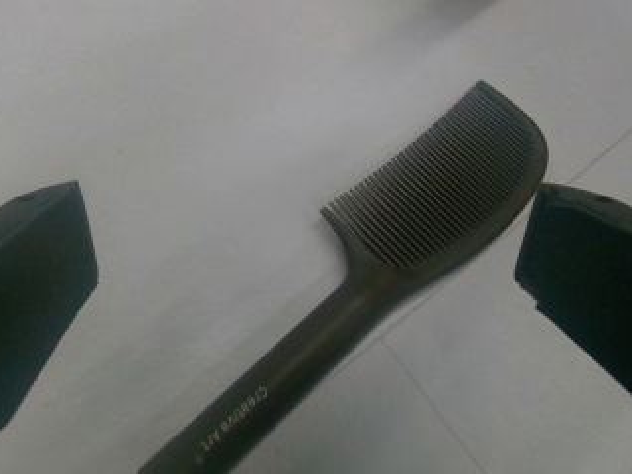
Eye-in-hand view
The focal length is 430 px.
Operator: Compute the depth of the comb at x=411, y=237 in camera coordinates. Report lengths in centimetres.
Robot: 17.0
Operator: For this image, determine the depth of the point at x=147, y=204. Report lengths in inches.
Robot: 6.4
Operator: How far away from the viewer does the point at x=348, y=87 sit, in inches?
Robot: 7.6
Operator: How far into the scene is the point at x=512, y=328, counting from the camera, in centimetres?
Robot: 17.4
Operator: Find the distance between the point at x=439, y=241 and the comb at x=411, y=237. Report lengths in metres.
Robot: 0.011
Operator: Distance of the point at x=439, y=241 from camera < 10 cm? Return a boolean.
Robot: false
